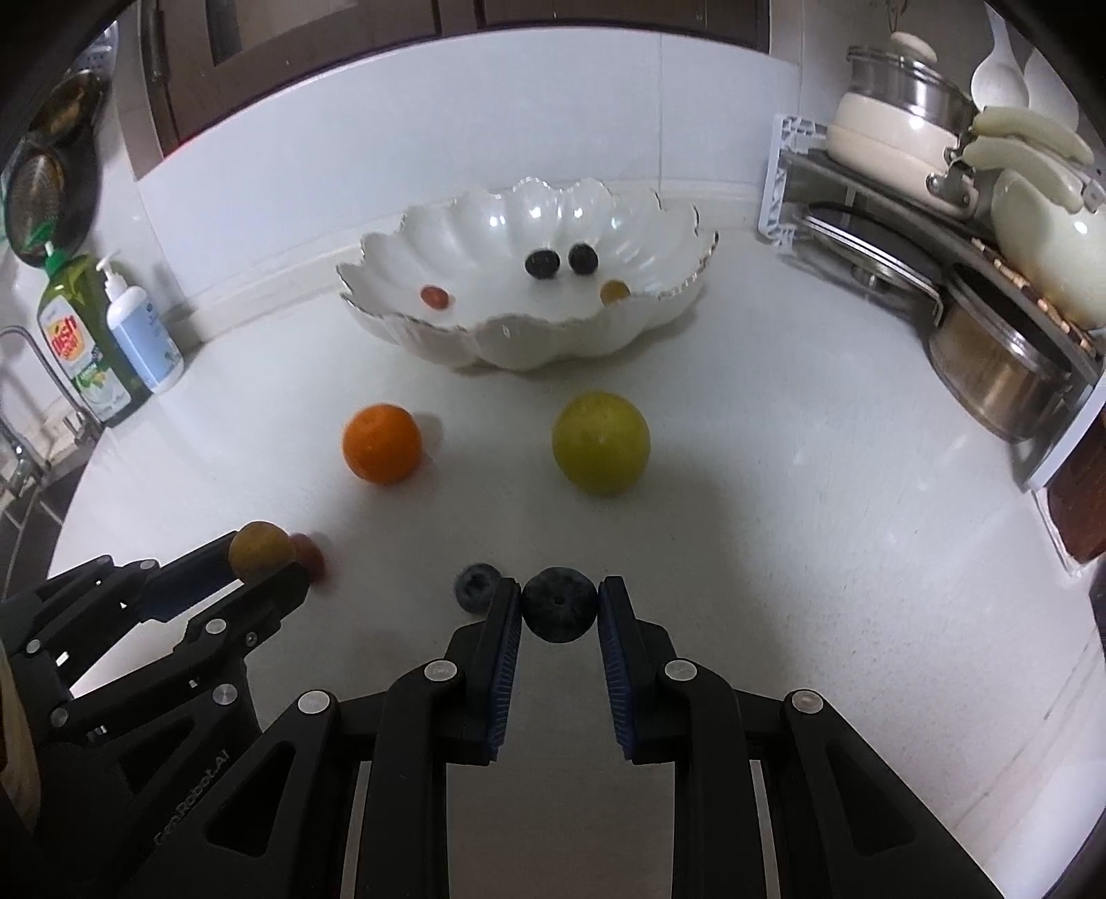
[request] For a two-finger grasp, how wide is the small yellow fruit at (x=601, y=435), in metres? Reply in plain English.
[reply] In reality, the small yellow fruit at (x=601, y=435) is 0.047 metres wide.
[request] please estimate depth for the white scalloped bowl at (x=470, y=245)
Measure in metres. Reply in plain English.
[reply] From where the picture was taken, the white scalloped bowl at (x=470, y=245) is about 0.368 metres away.
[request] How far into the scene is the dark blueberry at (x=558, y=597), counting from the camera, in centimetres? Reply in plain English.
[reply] The distance between the lens and the dark blueberry at (x=558, y=597) is 11.7 centimetres.
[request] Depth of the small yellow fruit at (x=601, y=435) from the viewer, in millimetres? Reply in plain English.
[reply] The small yellow fruit at (x=601, y=435) is at a depth of 190 millimetres.
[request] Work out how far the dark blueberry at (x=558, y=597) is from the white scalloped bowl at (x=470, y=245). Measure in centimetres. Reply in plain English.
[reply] The real-world distance between the dark blueberry at (x=558, y=597) and the white scalloped bowl at (x=470, y=245) is approximately 37.1 centimetres.
